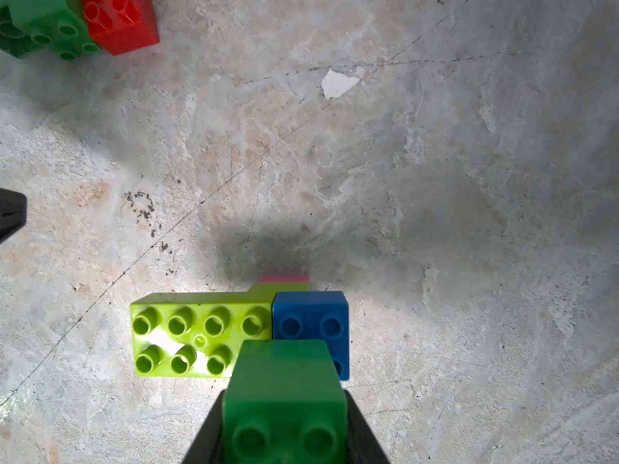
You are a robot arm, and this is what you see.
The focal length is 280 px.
If the blue brick at (310, 328) were moved slightly rightward in the frame, would it get farther from the lime brick at (201, 336) in the image?
yes

A person stands across from the camera looking straight at it. To that person, is the lime brick at (201, 336) on the left or right side of the blue brick at (310, 328)?
right

